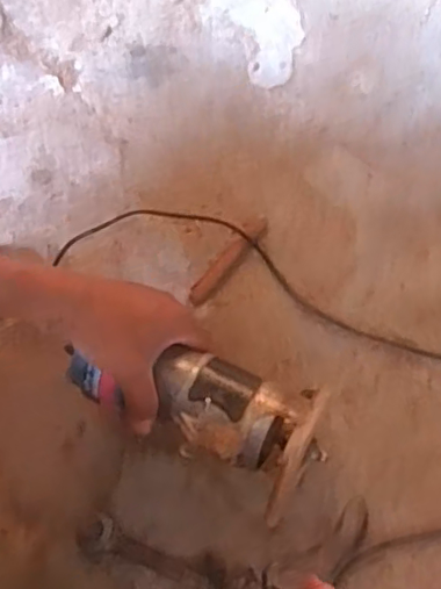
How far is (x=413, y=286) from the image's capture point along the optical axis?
0.603 metres

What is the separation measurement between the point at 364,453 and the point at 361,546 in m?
0.070

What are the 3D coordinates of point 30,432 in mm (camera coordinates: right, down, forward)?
(-162, 116, 621)

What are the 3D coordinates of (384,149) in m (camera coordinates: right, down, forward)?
(0.173, -0.153, 0.651)

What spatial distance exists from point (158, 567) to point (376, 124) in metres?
0.460

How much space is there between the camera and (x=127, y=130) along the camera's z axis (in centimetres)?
70.9

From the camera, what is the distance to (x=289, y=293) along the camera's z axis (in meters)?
0.630

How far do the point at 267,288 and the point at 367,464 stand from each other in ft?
0.597

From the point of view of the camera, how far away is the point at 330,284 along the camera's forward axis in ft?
2.032

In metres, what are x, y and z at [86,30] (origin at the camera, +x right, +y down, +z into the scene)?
(-0.160, -0.319, 0.766)

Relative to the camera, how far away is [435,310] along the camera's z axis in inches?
23.36

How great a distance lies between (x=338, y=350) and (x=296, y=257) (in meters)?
0.099

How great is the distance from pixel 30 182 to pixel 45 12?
238 mm

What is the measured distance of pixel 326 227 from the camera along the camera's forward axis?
2.081 feet

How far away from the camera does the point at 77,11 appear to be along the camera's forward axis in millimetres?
778

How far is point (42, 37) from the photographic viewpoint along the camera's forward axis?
2.532 ft

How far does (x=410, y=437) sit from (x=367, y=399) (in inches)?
1.89

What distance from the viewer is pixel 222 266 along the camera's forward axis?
2.116 ft
